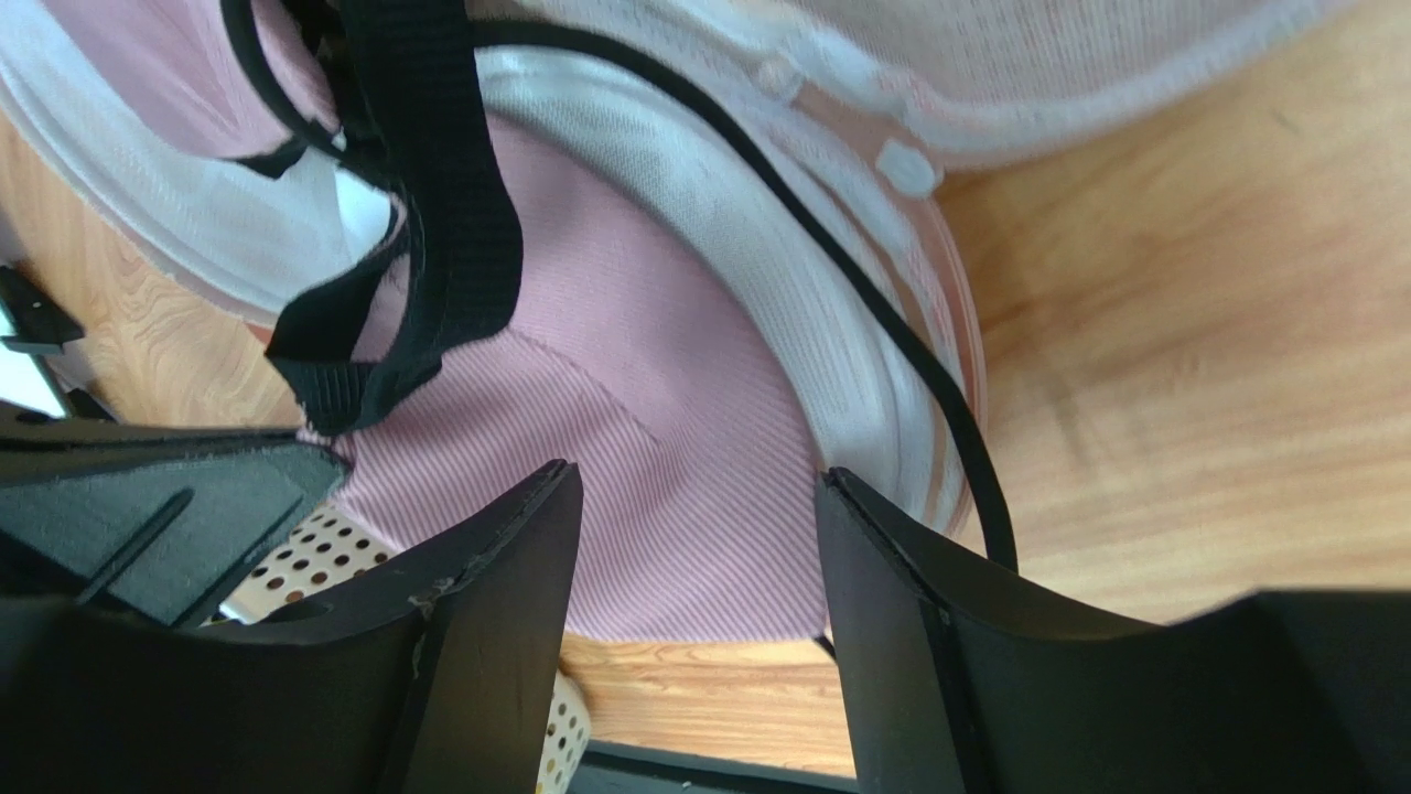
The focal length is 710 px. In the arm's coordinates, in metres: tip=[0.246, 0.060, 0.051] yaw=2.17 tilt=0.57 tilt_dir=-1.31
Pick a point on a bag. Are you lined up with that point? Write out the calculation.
Bag: at (728, 338)
Spot straight below the gripper: (718, 445)
Offset right in the picture: about -0.003 m
Offset up in the picture: about 0.022 m
Picture right, in the arm's axes = (cos(yaw), sin(yaw)) = (cos(2.17), sin(2.17)) = (-0.564, 0.826)
Picture up, in the arm's axes = (-sin(yaw), cos(yaw)) = (-0.826, -0.564)
Move = offset right * picture right + offset up * picture up = -0.003 * (-0.564, 0.826) + 0.022 * (-0.826, -0.564) = (-0.016, -0.015) m
Target = tip + move = (0.246, 0.060) + (-0.016, -0.015) = (0.230, 0.045) m
Distance to move = sqrt((-0.016)^2 + (-0.015)^2) = 0.022 m
Lined up (within 0.02 m)? 0.022 >= 0.02, so no
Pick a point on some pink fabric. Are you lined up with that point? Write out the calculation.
Pink fabric: at (629, 384)
Spot straight below the gripper: (718, 445)
Offset right in the picture: about -0.024 m
Offset up in the picture: about 0.007 m
Picture right, in the arm's axes = (cos(yaw), sin(yaw)) = (cos(2.17), sin(2.17)) = (-0.564, 0.826)
Picture up, in the arm's axes = (-sin(yaw), cos(yaw)) = (-0.826, -0.564)
Move = offset right * picture right + offset up * picture up = -0.024 * (-0.564, 0.826) + 0.007 * (-0.826, -0.564) = (0.008, -0.024) m
Target = tip + move = (0.246, 0.060) + (0.008, -0.024) = (0.254, 0.036) m
Distance to move = sqrt(0.008^2 + (-0.024)^2) = 0.025 m
Lined up (within 0.02 m)? 0.025 >= 0.02, so no
